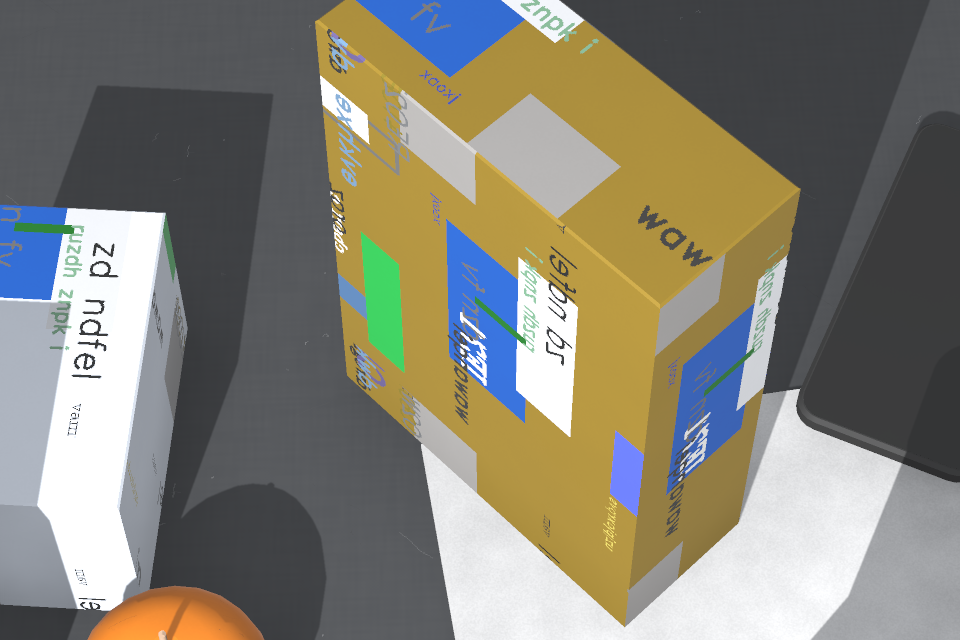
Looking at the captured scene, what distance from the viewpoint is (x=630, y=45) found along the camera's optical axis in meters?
1.03

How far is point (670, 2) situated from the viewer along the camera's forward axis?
3.426 feet

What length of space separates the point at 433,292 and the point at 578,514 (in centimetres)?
9.4

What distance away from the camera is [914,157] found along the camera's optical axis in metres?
0.99

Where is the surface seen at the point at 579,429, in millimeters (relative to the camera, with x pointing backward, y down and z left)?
(-809, 35, -32)

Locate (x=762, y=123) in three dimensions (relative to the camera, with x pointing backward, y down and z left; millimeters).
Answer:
(-1011, -79, -114)

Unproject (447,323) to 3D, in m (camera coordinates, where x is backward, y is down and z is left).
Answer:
(-0.837, 0.001, 0.011)

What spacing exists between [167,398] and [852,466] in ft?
0.83

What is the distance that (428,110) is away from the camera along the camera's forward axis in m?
0.75

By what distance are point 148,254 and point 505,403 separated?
0.14 metres

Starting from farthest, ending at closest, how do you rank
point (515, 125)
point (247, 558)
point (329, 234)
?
1. point (329, 234)
2. point (247, 558)
3. point (515, 125)

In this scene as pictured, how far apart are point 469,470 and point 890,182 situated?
0.712ft

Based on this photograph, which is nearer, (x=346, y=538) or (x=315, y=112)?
(x=346, y=538)

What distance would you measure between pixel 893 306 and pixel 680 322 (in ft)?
0.80

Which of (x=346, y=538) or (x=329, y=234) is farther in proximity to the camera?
(x=329, y=234)

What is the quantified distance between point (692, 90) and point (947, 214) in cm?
11.8

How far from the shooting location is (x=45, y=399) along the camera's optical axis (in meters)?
0.85

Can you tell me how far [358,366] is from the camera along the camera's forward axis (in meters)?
0.93

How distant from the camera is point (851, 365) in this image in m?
0.94

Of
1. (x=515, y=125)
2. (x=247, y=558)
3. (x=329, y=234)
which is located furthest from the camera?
(x=329, y=234)

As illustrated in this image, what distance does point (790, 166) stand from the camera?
3.279 feet

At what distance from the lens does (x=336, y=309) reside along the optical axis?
96.4cm
